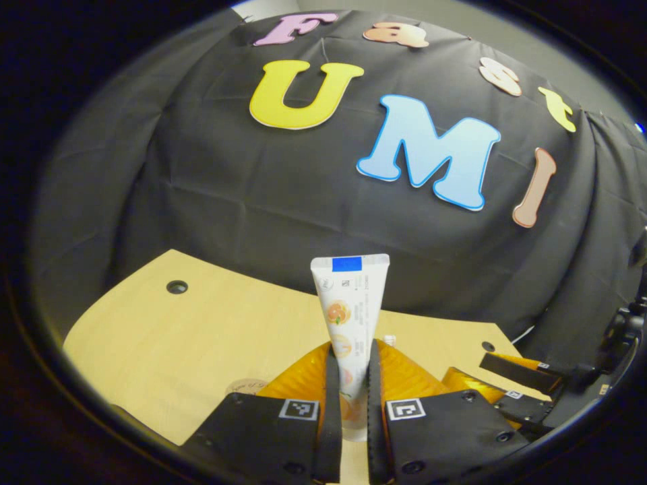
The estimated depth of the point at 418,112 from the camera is 51 cm.
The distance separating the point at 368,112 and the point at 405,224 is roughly 44 cm.
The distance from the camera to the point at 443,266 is 63 cm.
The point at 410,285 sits 67 cm from the camera.
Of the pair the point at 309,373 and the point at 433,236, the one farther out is the point at 433,236.
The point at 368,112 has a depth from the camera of 56 cm.
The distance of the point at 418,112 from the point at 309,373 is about 74 cm.
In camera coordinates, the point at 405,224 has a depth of 62 cm.
